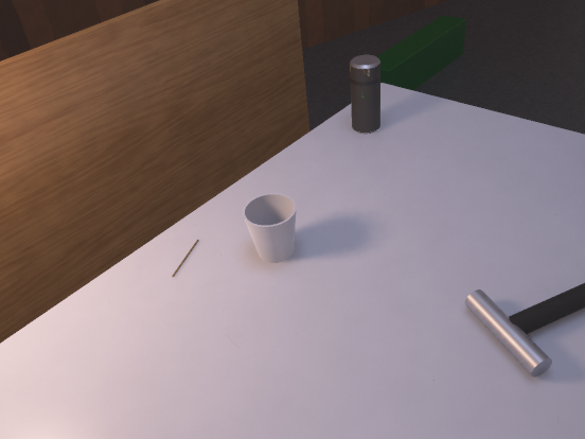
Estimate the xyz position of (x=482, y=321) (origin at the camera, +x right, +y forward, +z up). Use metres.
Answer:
(0.219, 0.616, -0.117)

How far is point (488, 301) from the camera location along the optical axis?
2.033 feet

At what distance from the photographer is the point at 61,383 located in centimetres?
62.4

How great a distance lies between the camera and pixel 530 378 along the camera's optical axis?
0.569 meters

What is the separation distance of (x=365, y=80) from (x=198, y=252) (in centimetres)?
41.3

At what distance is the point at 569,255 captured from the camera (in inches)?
27.52

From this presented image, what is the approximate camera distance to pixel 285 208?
74.5 centimetres

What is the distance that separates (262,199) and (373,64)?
1.106ft

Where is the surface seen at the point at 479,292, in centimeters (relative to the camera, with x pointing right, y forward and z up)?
(22.1, 63.2, -8.6)

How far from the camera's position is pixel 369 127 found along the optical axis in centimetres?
97.3

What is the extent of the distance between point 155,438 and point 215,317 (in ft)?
0.540

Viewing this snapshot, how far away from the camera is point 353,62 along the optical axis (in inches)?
36.07

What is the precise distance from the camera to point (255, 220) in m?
0.750

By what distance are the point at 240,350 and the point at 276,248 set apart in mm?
150

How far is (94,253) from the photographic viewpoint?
1.028 metres

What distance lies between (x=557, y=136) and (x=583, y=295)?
0.396 m

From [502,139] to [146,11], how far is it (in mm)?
659

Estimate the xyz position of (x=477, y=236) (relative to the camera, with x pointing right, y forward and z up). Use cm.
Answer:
(25.7, 74.3, -2.4)
